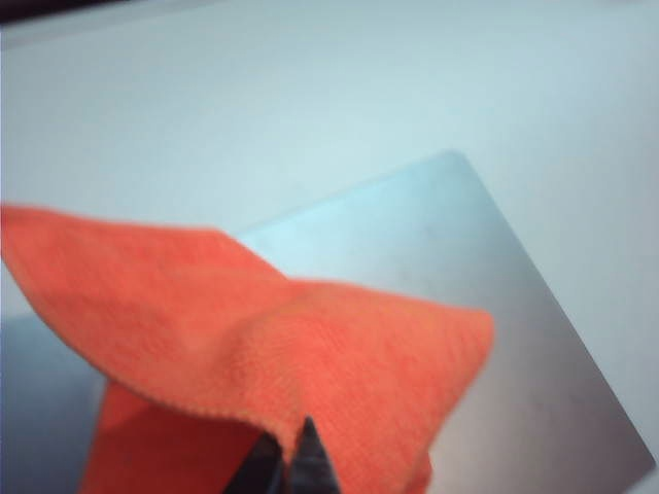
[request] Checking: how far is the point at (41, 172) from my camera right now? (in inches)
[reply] 10.8
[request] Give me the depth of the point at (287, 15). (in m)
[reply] 0.357
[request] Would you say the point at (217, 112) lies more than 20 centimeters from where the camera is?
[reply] yes
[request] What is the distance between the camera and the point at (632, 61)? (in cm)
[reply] 41.5
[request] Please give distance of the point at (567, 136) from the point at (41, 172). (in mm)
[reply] 367
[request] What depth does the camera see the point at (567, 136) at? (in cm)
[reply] 36.7
